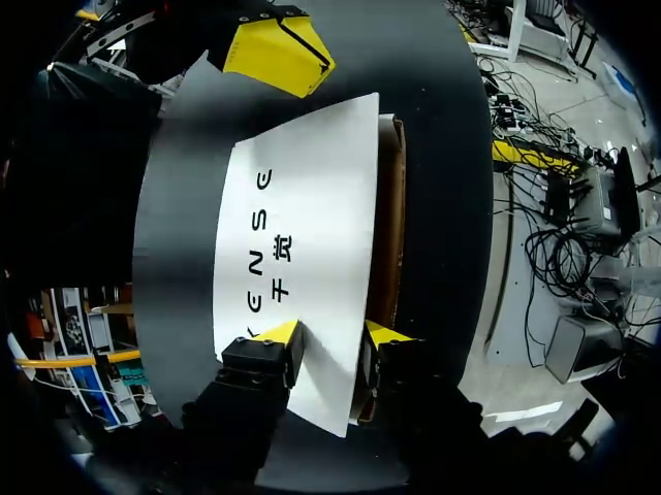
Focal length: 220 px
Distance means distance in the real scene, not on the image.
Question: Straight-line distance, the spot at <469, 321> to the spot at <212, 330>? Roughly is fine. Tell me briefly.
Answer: Close to 26 cm.

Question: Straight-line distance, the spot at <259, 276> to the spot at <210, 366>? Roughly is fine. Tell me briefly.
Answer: Close to 21 cm.

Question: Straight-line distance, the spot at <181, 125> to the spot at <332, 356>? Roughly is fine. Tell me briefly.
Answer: Close to 48 cm.

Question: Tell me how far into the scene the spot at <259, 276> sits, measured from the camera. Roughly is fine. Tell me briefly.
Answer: 12 cm from the camera.

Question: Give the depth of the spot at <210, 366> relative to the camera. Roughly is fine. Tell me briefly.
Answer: I'd say 22 cm.

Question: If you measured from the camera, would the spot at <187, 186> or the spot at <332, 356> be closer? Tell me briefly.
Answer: Should be the spot at <332, 356>.

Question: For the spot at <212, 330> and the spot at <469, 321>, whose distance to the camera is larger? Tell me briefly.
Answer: That would be the spot at <212, 330>.

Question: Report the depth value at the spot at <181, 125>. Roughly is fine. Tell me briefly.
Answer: It's 32 cm away.

